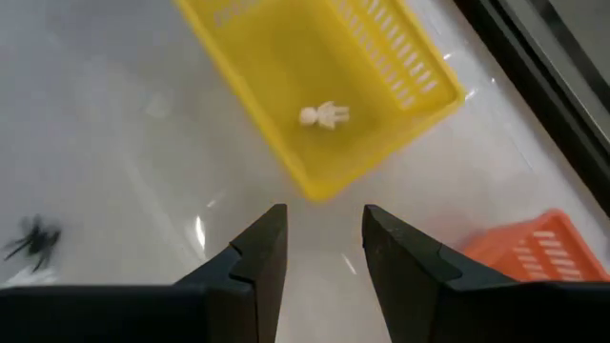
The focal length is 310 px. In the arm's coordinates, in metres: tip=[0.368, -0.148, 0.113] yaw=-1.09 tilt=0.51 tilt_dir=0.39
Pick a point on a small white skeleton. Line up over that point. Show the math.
Small white skeleton: at (331, 114)
Spot straight below the gripper: (310, 220)
Error right in the picture ≈ 0.013 m
Error up in the picture ≈ 0.073 m
Picture right, in the arm's axes = (cos(yaw), sin(yaw)) = (cos(-1.09), sin(-1.09)) = (0.462, -0.887)
Picture up, in the arm's axes = (-sin(yaw), cos(yaw)) = (0.887, 0.462)
Move = error right × picture right + error up × picture up = 0.013 × (0.462, -0.887) + 0.073 × (0.887, 0.462) = (0.071, 0.022) m
Target = tip + move = (0.368, -0.148) + (0.071, 0.022) = (0.439, -0.126) m
Length of the move = √(0.071² + 0.022²) = 0.074 m
Lined up before the move (within 0.02 m)? 0.074 ≥ 0.02, so no
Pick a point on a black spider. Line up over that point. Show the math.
Black spider: at (43, 234)
Spot straight below the gripper: (310, 220)
Error right in the picture ≈ -0.176 m
Error up in the picture ≈ -0.011 m
Picture right, in the arm's axes = (cos(yaw), sin(yaw)) = (cos(-1.09), sin(-1.09)) = (0.462, -0.887)
Picture up, in the arm's axes = (-sin(yaw), cos(yaw)) = (0.887, 0.462)
Move = error right × picture right + error up × picture up = -0.176 × (0.462, -0.887) + (-0.011) × (0.887, 0.462) = (-0.091, 0.151) m
Target = tip + move = (0.368, -0.148) + (-0.091, 0.151) = (0.277, 0.003) m
Length of the move = √((-0.091)² + 0.151²) = 0.176 m
Lined up before the move (within 0.02 m)? 0.176 ≥ 0.02, so no
